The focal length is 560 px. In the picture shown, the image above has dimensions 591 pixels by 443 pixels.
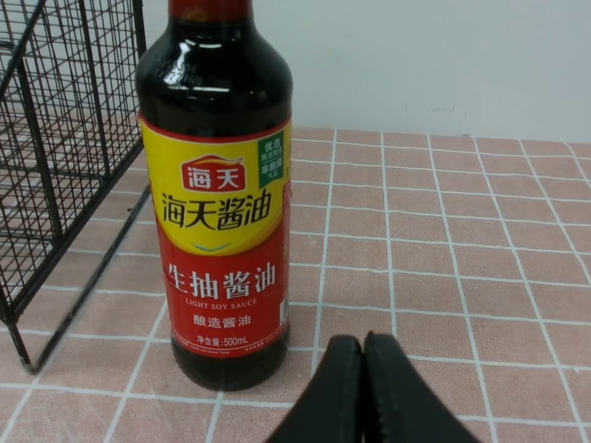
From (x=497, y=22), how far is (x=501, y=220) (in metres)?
0.196

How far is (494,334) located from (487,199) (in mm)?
165

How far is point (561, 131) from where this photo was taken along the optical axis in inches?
22.26

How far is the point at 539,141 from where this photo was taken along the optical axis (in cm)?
56.8

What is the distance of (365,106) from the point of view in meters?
0.564

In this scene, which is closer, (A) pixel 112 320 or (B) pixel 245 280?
(B) pixel 245 280

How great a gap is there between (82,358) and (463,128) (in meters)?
0.425

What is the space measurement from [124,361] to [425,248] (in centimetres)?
21.7

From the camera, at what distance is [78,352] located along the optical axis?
0.307 m

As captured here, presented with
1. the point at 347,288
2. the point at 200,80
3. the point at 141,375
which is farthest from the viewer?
the point at 347,288

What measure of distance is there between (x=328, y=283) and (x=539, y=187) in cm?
24.2

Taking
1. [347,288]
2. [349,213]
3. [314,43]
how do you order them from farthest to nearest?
[314,43] > [349,213] > [347,288]

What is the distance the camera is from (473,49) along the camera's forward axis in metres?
0.523

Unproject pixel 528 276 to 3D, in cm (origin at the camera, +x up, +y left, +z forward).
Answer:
(-3.9, -16.3, 38.1)

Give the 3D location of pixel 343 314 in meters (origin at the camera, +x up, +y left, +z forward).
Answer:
(-0.057, -0.029, 0.341)

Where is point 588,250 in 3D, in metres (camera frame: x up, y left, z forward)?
(-0.022, -0.221, 0.410)

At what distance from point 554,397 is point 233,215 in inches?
5.83

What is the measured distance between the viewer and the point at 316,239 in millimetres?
405

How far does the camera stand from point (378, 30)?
1.703 ft

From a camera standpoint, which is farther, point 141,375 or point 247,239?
point 141,375

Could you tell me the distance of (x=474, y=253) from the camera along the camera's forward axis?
0.400m

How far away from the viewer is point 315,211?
436 millimetres

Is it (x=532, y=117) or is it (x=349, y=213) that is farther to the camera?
(x=532, y=117)
